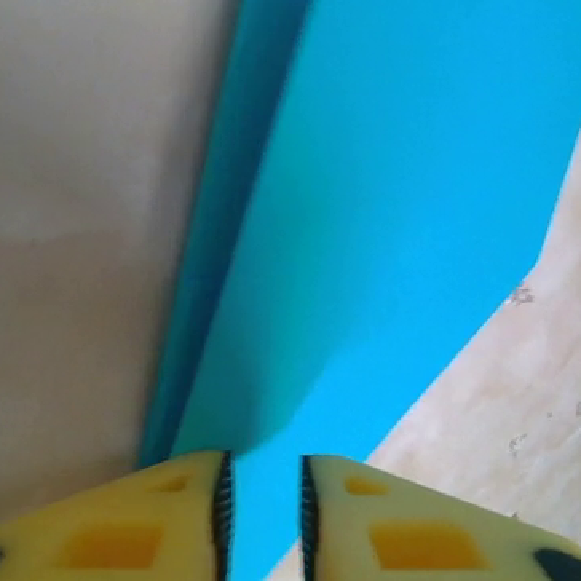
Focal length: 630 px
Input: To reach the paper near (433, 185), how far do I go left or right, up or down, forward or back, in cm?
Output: Right: 2.8 centimeters / up: 3.6 centimeters / forward: 3.2 centimeters.
